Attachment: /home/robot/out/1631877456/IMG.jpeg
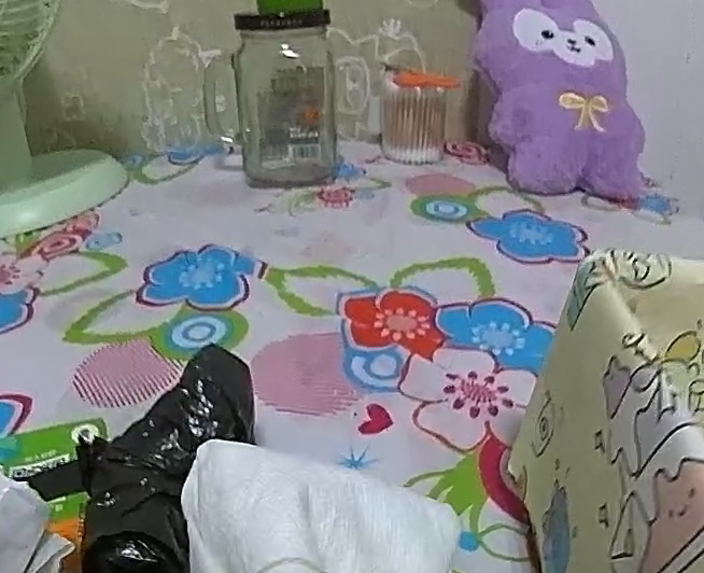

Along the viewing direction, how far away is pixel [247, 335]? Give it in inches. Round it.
13 inches

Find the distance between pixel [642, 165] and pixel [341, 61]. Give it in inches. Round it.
13 inches

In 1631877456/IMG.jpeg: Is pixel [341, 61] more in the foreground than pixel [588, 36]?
nope

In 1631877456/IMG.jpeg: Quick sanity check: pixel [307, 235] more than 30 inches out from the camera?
nope

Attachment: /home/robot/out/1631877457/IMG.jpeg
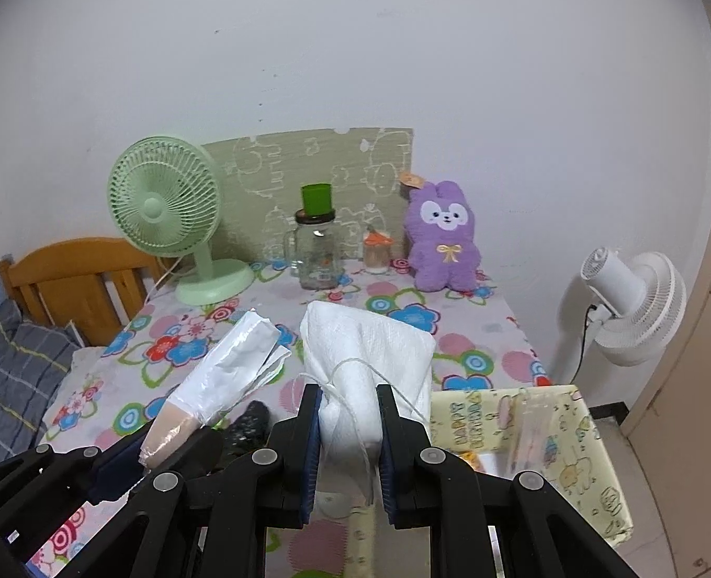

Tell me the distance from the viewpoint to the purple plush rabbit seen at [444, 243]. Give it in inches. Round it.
22 inches

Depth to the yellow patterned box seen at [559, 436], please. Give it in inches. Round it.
9 inches

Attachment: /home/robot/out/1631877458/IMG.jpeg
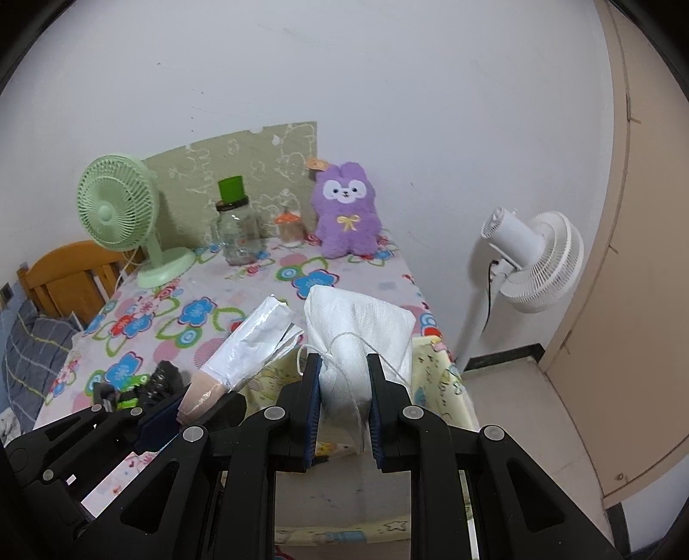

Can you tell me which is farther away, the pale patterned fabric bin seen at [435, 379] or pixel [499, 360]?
pixel [499, 360]

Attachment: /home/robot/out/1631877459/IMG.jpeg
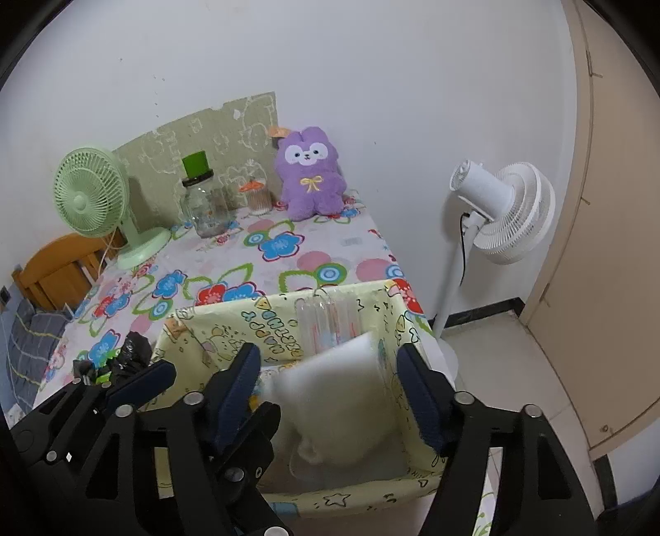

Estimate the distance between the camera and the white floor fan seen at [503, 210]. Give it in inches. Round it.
19 inches

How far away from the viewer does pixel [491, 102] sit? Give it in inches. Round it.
19 inches

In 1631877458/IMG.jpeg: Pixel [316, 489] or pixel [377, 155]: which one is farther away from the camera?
pixel [377, 155]

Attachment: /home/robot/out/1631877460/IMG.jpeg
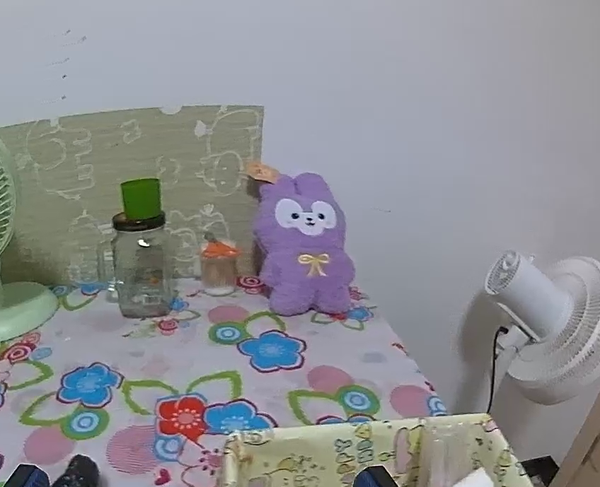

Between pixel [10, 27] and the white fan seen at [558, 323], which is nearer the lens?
pixel [10, 27]

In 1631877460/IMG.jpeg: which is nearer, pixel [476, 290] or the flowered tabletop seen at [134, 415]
the flowered tabletop seen at [134, 415]

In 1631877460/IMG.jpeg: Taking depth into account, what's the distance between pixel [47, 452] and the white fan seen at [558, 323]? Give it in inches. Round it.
31 inches

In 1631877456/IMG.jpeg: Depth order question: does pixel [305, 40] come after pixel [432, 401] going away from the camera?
yep

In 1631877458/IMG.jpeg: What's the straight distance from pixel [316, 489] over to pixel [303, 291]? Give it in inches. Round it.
13 inches

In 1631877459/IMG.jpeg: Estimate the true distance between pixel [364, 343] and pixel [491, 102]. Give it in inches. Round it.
31 inches

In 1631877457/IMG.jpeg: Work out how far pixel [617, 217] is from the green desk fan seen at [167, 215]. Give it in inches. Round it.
39 inches

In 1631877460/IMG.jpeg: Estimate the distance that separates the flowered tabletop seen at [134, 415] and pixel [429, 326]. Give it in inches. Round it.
25 inches

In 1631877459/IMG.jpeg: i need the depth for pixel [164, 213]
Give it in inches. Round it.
23 inches

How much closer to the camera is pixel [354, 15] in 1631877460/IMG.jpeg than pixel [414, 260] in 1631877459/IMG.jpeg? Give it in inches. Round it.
7 inches

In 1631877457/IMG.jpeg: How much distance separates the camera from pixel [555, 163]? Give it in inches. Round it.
23 inches

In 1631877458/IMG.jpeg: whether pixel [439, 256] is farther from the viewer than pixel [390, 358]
yep

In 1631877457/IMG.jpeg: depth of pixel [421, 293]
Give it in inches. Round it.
22 inches

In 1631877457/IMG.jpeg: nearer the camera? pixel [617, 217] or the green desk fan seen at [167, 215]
the green desk fan seen at [167, 215]

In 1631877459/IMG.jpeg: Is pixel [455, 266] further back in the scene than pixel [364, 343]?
yep

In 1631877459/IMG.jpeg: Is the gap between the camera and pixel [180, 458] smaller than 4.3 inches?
yep

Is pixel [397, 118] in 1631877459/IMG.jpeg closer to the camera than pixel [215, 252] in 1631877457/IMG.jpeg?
yep

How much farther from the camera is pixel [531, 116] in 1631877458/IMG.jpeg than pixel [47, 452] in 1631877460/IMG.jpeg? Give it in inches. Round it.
6 inches

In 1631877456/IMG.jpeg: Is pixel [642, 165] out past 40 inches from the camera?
nope

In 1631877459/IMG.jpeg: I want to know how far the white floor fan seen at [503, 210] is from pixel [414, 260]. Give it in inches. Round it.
14 inches

